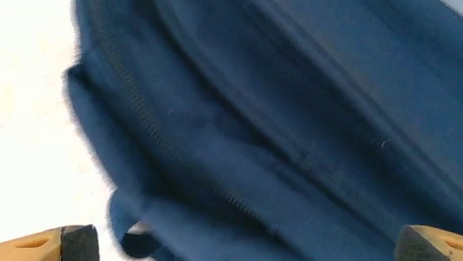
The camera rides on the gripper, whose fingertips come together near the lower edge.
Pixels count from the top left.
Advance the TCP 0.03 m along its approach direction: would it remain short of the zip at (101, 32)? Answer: Yes.
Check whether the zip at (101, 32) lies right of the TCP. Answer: No.
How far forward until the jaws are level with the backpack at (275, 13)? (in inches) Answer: About 2.3 in.
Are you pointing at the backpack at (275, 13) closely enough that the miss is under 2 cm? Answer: No.
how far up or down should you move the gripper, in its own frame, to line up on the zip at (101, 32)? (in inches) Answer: Up 1.6 in.
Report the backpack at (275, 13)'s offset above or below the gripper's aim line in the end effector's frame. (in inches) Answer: Up 1.9 in.
